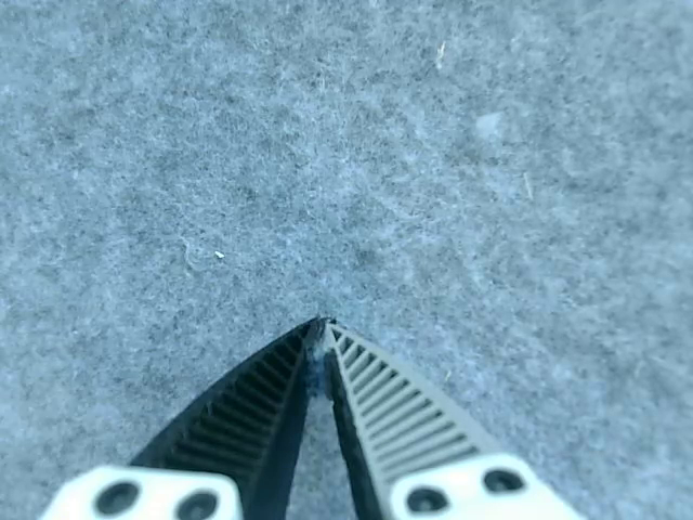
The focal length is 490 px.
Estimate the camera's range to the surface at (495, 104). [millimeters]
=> about 127 millimeters
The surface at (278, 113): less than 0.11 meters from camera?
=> no
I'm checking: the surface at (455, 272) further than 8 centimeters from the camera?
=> yes
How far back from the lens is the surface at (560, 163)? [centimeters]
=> about 12.5 centimeters
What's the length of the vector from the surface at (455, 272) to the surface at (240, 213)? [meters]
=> about 0.061 meters
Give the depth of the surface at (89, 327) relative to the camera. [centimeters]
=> about 14.3 centimeters
